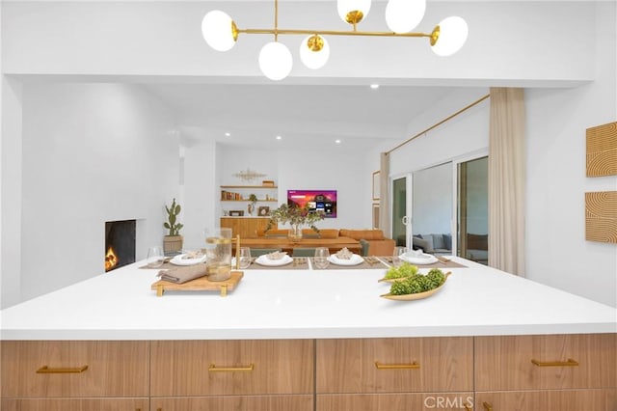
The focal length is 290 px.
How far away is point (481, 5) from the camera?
207cm

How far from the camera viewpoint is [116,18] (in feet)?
6.61

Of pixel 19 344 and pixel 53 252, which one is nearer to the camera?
pixel 19 344

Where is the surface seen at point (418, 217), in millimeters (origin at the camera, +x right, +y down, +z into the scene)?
(1946, 212, 5160)

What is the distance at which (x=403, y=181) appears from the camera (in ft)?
19.2

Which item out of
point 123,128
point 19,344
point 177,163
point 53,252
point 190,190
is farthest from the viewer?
point 190,190

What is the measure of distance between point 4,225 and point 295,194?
21.7ft

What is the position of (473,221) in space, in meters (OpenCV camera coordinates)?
(1.99, 0.19, 3.53)

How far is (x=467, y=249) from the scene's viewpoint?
3.67 m

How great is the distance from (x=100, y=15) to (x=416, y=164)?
456 cm

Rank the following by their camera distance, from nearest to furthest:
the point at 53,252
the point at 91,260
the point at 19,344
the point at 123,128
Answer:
the point at 19,344, the point at 53,252, the point at 91,260, the point at 123,128

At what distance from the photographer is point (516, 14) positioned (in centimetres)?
205

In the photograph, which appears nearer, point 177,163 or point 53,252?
point 53,252

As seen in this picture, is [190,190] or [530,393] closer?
[530,393]

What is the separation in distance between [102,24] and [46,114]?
1278 mm

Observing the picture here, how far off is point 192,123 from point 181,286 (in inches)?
193

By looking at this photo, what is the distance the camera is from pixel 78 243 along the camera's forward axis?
307 centimetres

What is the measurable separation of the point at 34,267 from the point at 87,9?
2160 millimetres

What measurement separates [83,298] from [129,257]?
136 inches

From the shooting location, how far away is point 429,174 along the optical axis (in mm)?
4785

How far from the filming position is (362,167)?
8.54 metres

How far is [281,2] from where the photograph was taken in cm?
209

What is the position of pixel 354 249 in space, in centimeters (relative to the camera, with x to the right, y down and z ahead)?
(60, 57, 381)
